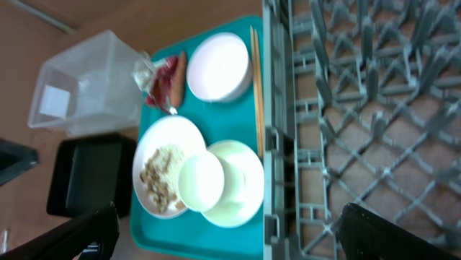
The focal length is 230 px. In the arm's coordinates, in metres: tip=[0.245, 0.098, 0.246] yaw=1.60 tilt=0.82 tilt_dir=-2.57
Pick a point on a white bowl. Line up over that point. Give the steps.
White bowl: pixel (220, 71)
Spot straight below the gripper: (320, 196)
Error right in the image ≈ -0.155 m
Error up in the image ≈ 0.219 m
Image right, in the arm's axes = (cos(yaw), sin(yaw)) = (cos(1.60), sin(1.60)) = (-0.029, 1.000)
Image up, in the arm's axes = (-sin(yaw), cos(yaw)) = (-1.000, -0.029)
Move = error right × image right + error up × image up = -0.155 × (-0.029, 1.000) + 0.219 × (-1.000, -0.029) = (-0.215, -0.161) m
Goal = tip + move = (0.245, 0.098) + (-0.215, -0.161) = (0.030, -0.063) m
Distance to move = √((-0.215)² + (-0.161)²) = 0.269 m
Lined up before the move (within 0.02 m)? 0.269 ≥ 0.02, so no
